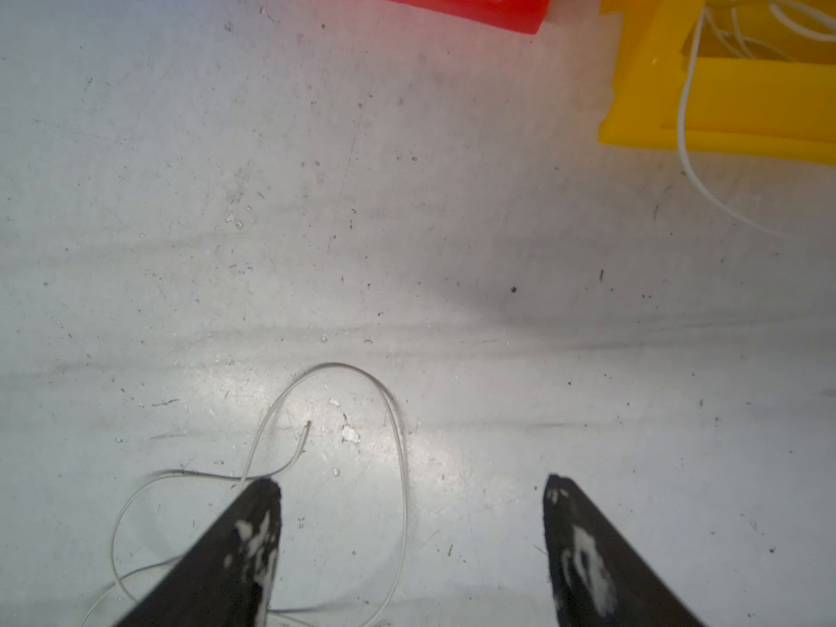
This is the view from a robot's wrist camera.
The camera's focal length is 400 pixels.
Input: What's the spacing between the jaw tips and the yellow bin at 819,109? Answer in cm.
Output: 16.4 cm
